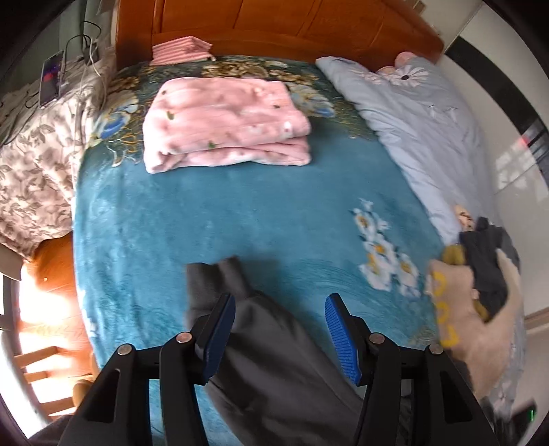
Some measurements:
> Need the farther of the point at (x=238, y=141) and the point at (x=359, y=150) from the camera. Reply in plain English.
the point at (x=359, y=150)
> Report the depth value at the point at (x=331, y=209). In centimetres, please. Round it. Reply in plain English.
I'd estimate 37cm.
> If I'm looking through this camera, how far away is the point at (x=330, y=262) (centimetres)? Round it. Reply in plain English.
It's roughly 33cm from the lens.
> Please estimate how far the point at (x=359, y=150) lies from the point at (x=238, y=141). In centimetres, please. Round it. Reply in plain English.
About 34cm.
